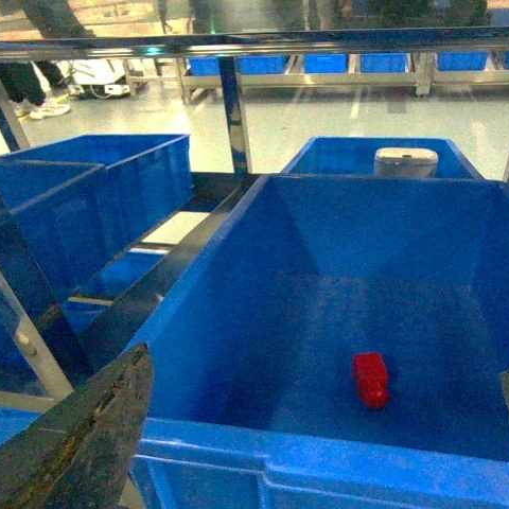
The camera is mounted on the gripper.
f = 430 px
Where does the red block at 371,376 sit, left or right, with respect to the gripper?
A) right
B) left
A) right
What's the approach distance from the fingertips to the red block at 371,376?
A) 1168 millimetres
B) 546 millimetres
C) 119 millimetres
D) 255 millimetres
D) 255 millimetres
